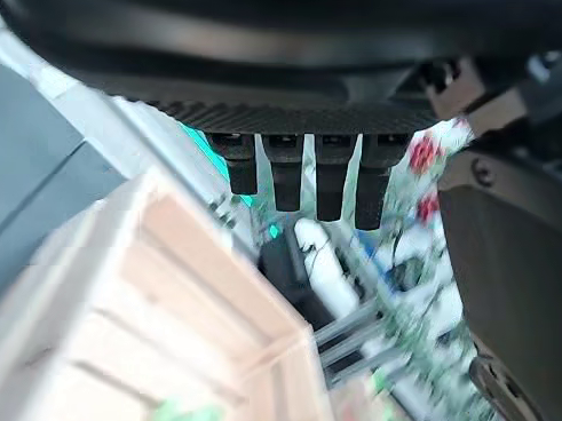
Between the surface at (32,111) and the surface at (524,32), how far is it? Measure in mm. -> Approx. 632 mm.
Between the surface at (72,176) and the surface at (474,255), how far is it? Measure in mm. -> Approx. 561 mm.
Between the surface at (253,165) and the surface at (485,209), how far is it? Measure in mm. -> Approx. 84 mm.
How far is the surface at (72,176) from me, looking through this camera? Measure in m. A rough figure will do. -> Approx. 0.52 m.
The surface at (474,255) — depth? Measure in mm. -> Approx. 79 mm.
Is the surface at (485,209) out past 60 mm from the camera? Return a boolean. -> True
